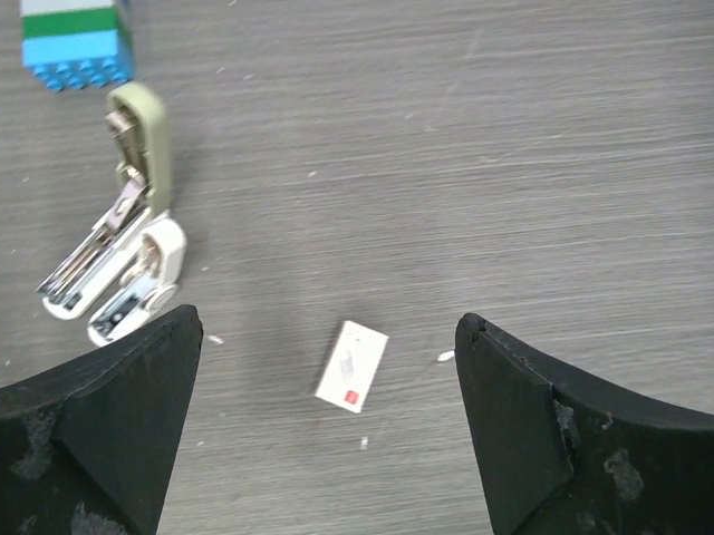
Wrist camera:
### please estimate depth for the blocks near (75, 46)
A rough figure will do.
~0.32 m

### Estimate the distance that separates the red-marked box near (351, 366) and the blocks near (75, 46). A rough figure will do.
~0.29 m

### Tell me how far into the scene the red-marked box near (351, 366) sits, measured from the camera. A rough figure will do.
~0.32 m

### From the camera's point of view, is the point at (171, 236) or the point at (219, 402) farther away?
the point at (219, 402)

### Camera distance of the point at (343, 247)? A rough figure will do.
~0.35 m

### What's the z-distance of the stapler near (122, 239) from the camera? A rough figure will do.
~0.31 m

